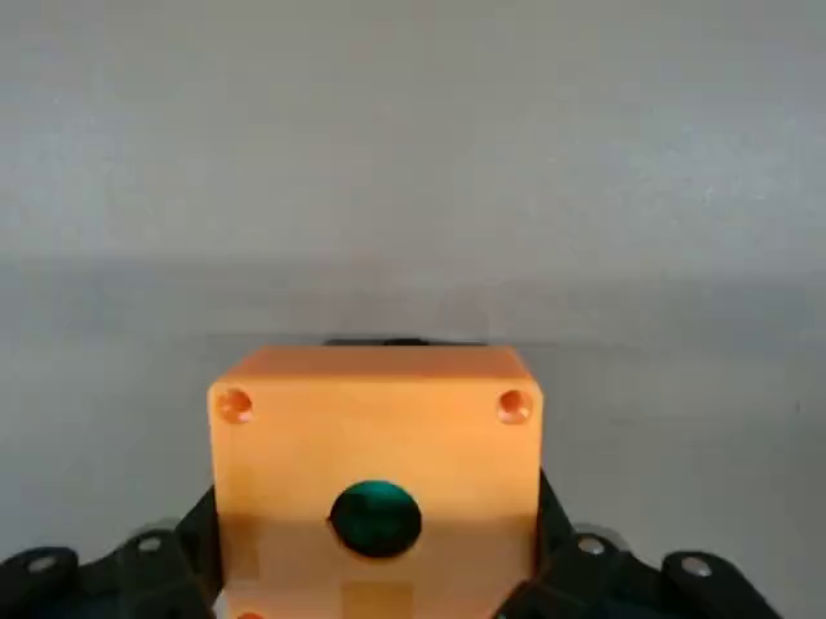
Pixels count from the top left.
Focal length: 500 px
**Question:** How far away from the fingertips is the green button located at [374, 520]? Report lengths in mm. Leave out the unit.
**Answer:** 35

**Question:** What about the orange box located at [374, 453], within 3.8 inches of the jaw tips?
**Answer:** Yes

